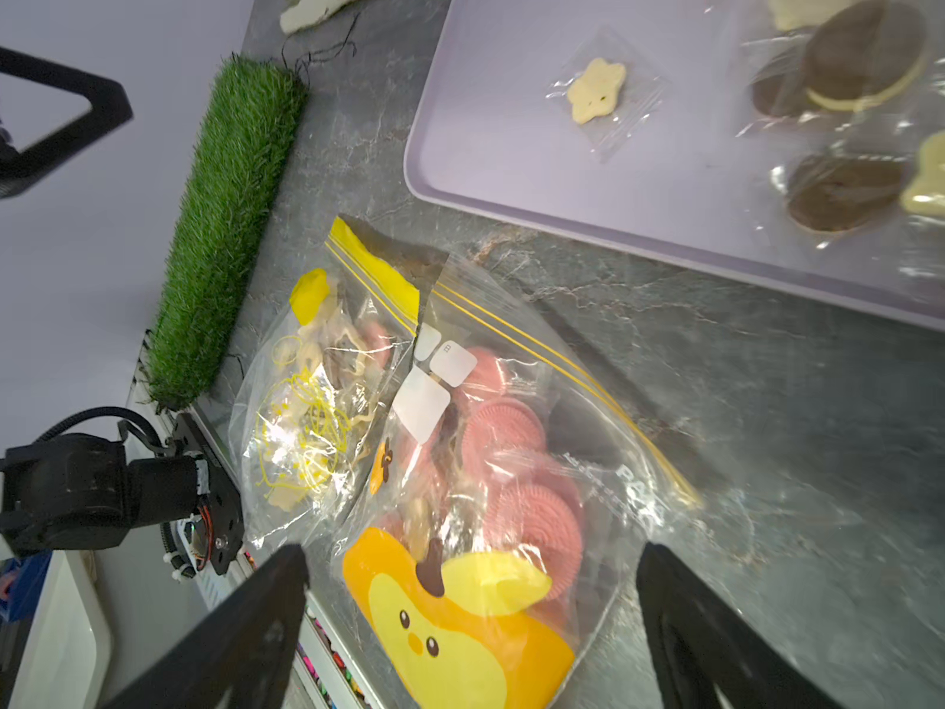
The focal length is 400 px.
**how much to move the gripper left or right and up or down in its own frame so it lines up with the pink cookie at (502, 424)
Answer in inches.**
0.7 inches right, then 1.4 inches down.

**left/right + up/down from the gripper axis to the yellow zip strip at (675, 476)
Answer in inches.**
3.5 inches right, then 1.5 inches down.

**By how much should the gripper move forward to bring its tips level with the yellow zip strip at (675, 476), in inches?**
2.7 inches.

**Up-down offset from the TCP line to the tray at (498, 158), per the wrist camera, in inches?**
2.9 inches up.

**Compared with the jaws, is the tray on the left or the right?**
Right.

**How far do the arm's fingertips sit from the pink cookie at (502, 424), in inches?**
4.2 inches.

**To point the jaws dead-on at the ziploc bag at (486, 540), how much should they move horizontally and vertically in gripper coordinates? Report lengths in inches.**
0.3 inches right, then 2.6 inches down.

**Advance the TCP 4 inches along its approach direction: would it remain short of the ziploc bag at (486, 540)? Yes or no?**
No.

